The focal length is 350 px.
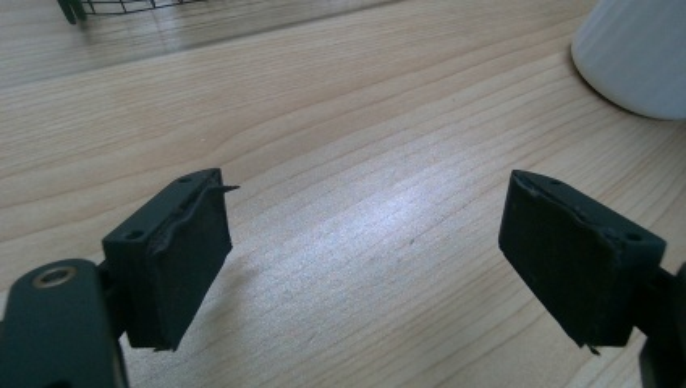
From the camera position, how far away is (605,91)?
0.20 metres

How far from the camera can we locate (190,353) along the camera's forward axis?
106 mm

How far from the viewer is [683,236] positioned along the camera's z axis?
157 mm

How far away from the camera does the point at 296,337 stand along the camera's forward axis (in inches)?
4.44

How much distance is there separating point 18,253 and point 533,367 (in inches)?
6.87

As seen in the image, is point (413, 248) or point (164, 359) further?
point (413, 248)

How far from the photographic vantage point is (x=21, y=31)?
0.16 m

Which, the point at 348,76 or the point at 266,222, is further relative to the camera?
the point at 348,76

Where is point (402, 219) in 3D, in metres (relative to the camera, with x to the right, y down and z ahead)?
(0.023, 0.010, 0.140)

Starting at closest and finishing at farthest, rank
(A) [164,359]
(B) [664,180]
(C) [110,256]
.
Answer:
(C) [110,256], (A) [164,359], (B) [664,180]

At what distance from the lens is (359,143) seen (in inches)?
6.15

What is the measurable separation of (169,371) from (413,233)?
0.308 ft

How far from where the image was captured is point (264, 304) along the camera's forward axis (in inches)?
4.59

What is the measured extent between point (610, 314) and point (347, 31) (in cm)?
17.7

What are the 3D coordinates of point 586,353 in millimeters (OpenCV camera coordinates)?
(86, 57, 124)

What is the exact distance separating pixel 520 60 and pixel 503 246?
0.15 metres

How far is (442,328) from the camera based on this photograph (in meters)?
0.12
